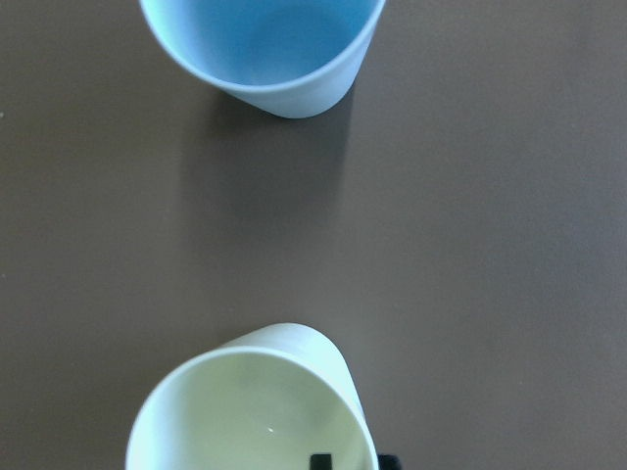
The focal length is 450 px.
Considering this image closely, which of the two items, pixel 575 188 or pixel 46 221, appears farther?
pixel 46 221

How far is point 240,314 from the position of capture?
0.218m

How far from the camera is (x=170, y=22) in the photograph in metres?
0.145

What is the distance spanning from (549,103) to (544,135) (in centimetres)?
1.5

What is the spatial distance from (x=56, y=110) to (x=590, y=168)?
254 mm

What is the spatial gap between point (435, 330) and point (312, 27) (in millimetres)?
151

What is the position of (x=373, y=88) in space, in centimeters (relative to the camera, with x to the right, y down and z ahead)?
(2.7, -6.7, 21.0)

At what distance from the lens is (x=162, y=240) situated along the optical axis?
0.221 m

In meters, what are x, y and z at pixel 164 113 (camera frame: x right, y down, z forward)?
(-0.073, -0.058, 0.219)

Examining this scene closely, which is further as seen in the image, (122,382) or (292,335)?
(122,382)

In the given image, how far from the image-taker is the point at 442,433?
0.210 m

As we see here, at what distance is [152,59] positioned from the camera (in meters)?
0.219

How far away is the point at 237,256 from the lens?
21.7cm

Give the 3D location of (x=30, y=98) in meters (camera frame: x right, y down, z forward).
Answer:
(-0.142, -0.068, 0.226)

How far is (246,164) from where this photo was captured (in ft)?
0.709

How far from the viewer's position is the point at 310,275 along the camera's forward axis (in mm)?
214

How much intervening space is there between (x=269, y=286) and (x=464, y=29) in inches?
5.83

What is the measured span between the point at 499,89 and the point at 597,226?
7.5 cm

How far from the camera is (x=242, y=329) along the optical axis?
0.218 meters

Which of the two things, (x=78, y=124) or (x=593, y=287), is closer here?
(x=593, y=287)
